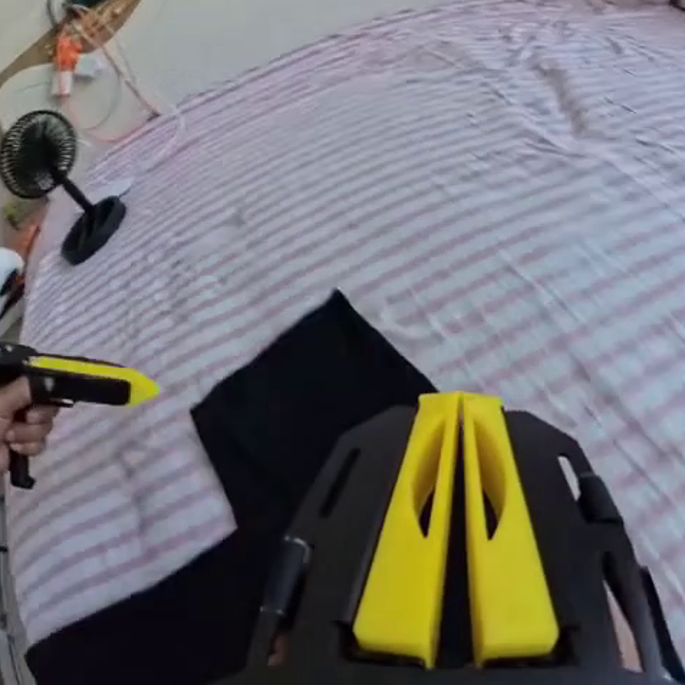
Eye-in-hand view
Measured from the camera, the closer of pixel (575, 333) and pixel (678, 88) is pixel (575, 333).
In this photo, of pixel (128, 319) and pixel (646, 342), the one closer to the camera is pixel (646, 342).
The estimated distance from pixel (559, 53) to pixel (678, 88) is 10.2 inches.
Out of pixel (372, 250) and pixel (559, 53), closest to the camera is pixel (372, 250).
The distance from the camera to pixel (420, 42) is 32.6 inches.
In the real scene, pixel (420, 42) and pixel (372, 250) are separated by 28.4 inches, point to point.
